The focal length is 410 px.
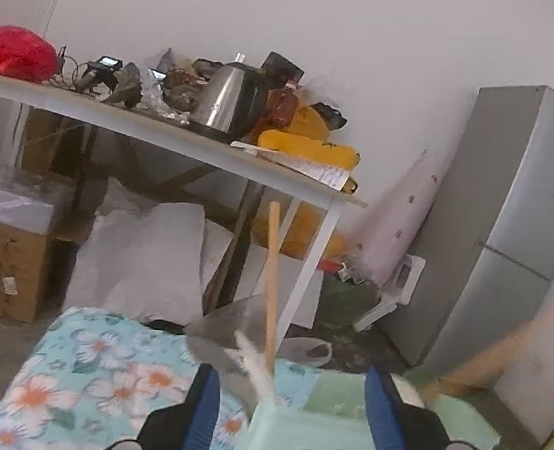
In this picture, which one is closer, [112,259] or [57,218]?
[57,218]

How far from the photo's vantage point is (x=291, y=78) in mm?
1715

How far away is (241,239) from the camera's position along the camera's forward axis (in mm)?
1681

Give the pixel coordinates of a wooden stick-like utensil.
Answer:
[271, 284]

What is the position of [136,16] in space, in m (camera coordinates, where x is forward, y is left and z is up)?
(1.874, 0.743, 1.138)

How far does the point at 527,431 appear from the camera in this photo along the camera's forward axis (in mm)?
1632

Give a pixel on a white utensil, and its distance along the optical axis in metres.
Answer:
(254,370), 0.214 metres

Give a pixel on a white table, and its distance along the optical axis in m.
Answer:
(129, 120), 0.812 m

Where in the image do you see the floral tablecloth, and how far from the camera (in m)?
[77,402], 0.294 m

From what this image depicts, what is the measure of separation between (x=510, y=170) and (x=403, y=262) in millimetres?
789

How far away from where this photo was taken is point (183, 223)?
1.41 m

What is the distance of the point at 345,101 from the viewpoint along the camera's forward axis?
2081mm

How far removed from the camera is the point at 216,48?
1951 mm

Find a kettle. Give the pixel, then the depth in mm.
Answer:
(231, 100), 992 mm

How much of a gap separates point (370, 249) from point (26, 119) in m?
1.80

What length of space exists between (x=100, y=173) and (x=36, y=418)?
5.697 feet

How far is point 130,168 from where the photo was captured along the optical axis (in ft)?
5.83

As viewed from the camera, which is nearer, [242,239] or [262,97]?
[262,97]

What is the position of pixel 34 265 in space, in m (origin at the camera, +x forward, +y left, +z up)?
(1.029, 0.708, -0.096)

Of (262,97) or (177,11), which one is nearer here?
(262,97)

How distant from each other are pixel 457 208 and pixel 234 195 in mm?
1141

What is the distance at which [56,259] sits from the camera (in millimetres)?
1193

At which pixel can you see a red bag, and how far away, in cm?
(4, 47), 76.5 cm
